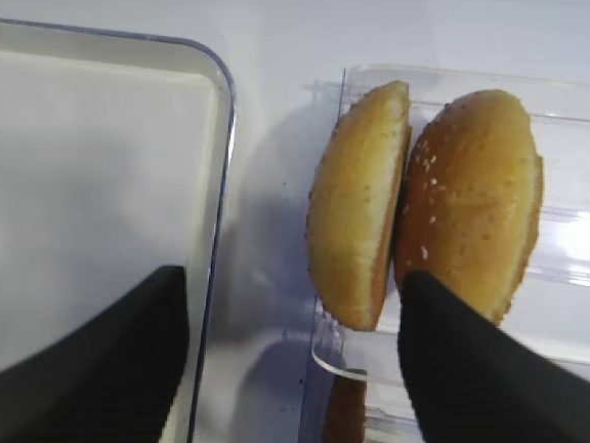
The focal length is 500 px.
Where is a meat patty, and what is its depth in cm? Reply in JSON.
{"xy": [346, 413], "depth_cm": 18.2}
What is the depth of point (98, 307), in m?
0.266
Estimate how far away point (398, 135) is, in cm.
15.9
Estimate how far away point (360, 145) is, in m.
0.159
